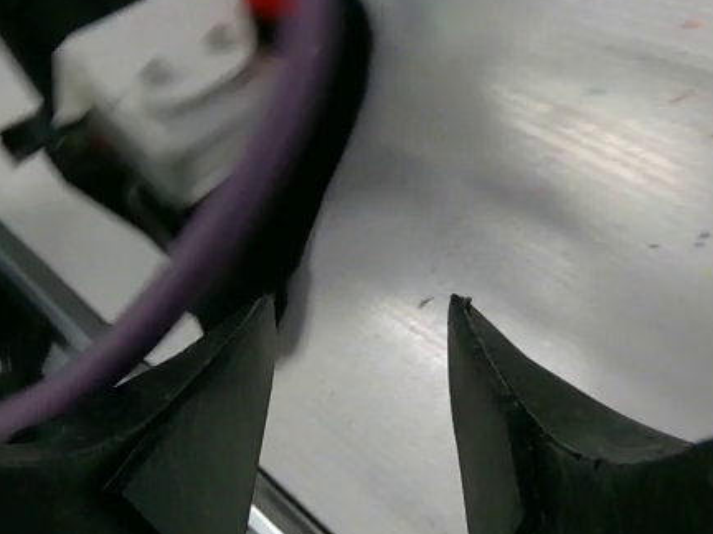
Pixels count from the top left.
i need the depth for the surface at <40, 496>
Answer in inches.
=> around 2.1 inches
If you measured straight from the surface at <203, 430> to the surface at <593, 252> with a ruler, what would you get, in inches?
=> around 7.1 inches
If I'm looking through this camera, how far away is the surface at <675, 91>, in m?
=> around 0.226 meters
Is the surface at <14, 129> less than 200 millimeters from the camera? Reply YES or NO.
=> NO
